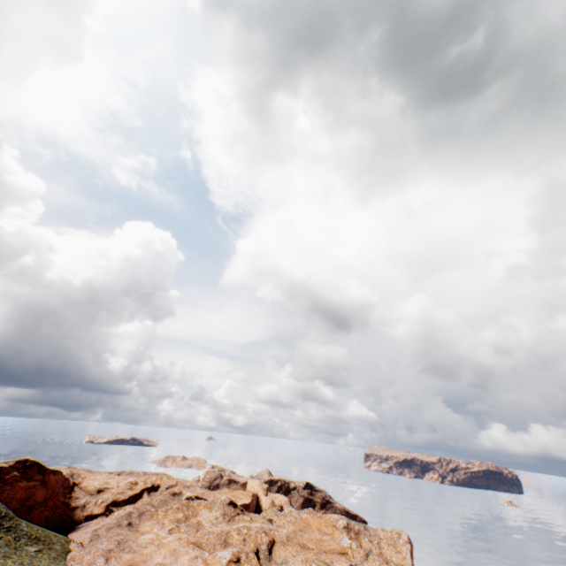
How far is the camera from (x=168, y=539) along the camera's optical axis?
120ft

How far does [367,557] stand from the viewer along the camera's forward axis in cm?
5378

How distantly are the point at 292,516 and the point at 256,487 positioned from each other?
1360 inches

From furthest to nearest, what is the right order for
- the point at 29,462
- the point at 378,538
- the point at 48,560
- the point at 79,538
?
the point at 378,538
the point at 29,462
the point at 79,538
the point at 48,560

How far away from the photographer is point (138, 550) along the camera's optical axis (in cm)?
3275

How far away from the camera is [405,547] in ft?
182

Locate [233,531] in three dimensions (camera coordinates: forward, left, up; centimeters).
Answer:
(3888, 686, -3408)

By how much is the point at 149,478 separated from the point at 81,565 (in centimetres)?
4838

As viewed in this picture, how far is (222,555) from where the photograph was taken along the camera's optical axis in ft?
109

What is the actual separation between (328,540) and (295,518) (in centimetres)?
690

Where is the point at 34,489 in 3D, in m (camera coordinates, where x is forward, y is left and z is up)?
(42.94, 37.64, -31.33)

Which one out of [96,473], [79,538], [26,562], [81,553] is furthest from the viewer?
[96,473]

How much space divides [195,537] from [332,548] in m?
20.0

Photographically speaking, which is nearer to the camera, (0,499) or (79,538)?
(79,538)

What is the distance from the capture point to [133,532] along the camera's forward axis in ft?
127

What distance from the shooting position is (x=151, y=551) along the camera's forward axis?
109 feet

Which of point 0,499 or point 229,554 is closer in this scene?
point 229,554

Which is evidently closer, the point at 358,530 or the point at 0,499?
the point at 0,499

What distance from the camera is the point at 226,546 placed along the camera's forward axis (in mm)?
36312

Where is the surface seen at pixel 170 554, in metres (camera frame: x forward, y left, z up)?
(33.09, 13.19, -31.80)

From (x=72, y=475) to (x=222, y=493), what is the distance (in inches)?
1347

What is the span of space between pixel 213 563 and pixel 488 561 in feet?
269

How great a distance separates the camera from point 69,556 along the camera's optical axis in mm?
30141
